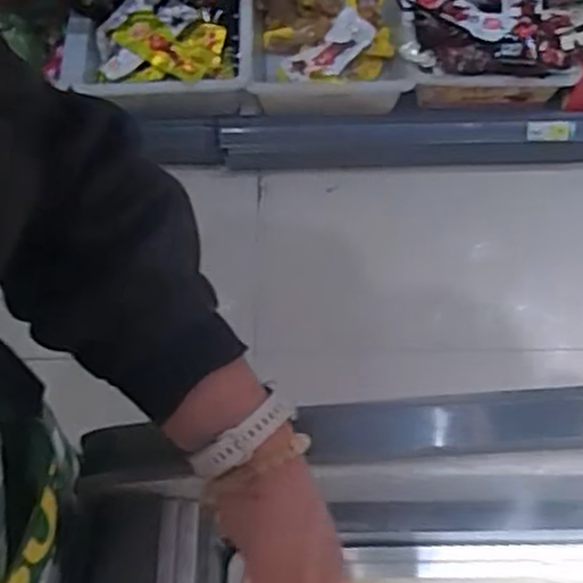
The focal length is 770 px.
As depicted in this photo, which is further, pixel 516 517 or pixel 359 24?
pixel 359 24

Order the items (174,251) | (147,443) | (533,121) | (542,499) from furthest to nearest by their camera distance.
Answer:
1. (533,121)
2. (542,499)
3. (147,443)
4. (174,251)

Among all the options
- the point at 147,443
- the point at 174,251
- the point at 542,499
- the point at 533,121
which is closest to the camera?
the point at 174,251

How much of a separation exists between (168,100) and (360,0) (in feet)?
1.46

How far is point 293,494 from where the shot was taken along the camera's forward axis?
0.44 metres

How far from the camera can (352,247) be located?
1584 mm

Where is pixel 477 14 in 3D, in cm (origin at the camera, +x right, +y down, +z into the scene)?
(33.7, -50.1, 134.2)

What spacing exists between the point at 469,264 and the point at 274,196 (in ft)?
1.40

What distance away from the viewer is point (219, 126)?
149.5 cm

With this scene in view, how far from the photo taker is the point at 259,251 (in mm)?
1598

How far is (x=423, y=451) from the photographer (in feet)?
1.72

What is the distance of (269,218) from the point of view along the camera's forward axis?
1.61 meters

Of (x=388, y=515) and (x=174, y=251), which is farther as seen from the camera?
(x=388, y=515)

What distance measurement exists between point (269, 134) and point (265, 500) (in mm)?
1149

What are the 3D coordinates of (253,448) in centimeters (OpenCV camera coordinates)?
(-2.0, 8.6, 43.5)

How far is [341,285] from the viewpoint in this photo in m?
1.57

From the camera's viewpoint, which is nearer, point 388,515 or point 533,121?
point 388,515

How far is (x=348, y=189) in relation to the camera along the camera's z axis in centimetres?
160.8

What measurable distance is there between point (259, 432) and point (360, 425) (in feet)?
0.40

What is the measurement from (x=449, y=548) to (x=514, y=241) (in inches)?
35.60

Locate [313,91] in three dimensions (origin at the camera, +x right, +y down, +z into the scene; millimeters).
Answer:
(40, -361, 1357)

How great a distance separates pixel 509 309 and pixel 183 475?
104.7 cm

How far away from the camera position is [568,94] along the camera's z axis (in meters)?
1.38
